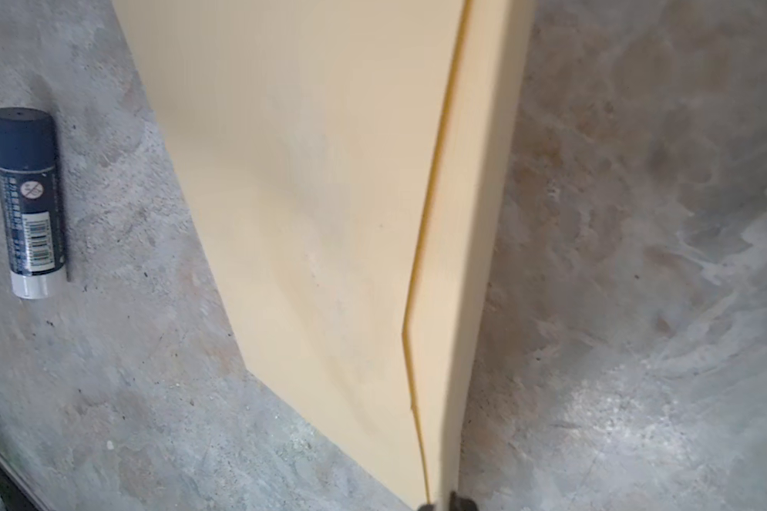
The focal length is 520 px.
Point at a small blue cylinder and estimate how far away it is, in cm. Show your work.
Location: (23, 129)
Edges: (20, 107), (40, 297)
Apparent span = sqrt((40 - 20)^2 + (297 - 107)^2) = 191 px
Real span ≈ 10.0 cm
Depth = focal length * real span / apparent span = 520 * 10.0 / 191 = 27.2 cm
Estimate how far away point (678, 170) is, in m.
0.13
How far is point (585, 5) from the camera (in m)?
0.13
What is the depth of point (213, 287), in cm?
24.0
